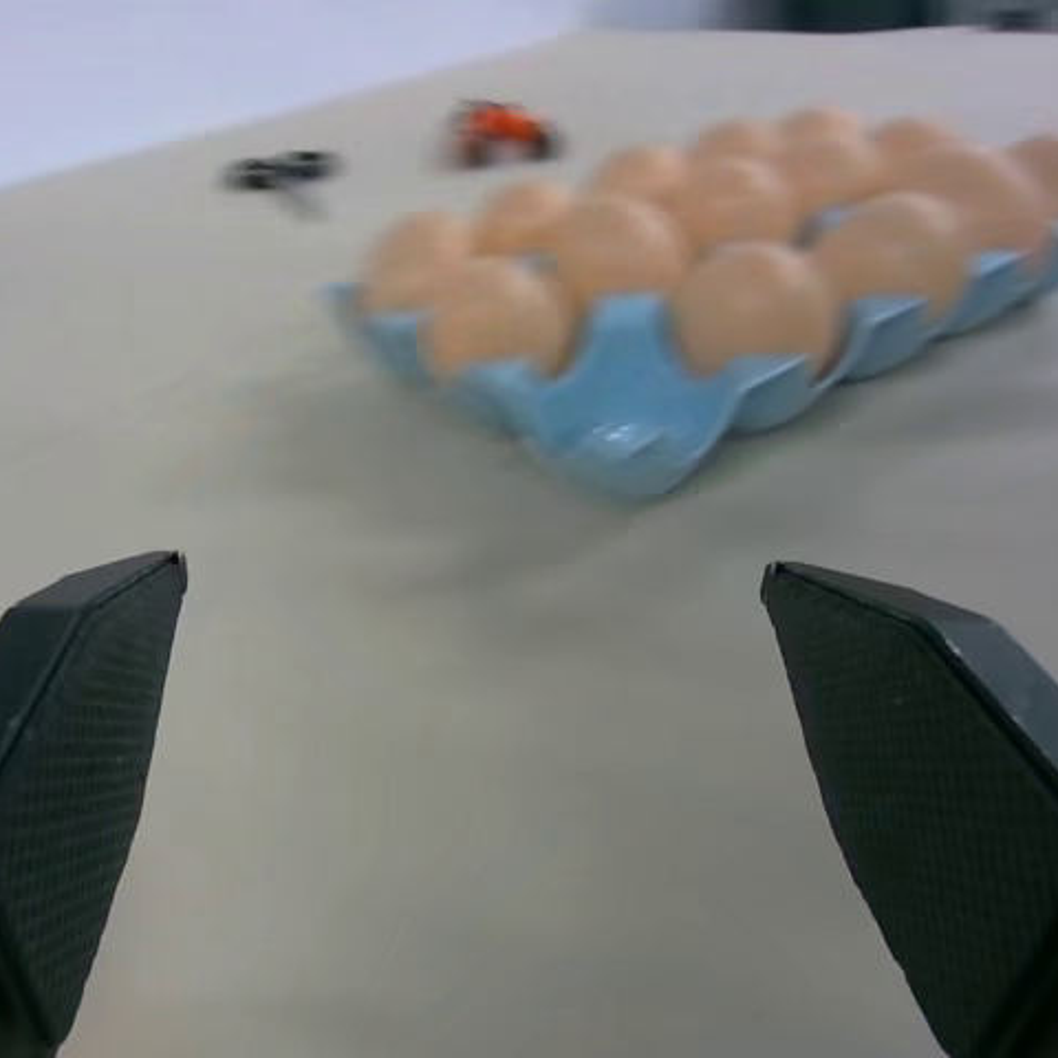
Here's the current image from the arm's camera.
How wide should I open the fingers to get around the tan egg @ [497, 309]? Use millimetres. 37 mm
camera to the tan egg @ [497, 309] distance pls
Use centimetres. 22 cm
